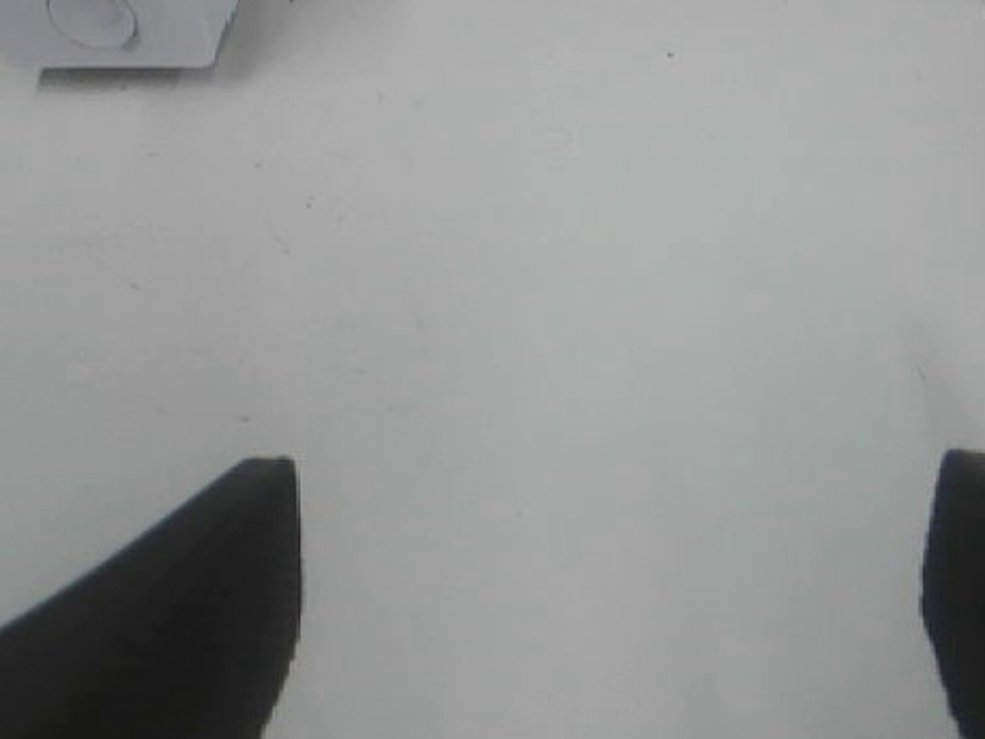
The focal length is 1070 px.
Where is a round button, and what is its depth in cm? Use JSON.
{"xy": [84, 9], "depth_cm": 47.2}
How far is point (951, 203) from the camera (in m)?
0.50
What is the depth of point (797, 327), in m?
0.45
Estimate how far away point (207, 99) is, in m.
0.51
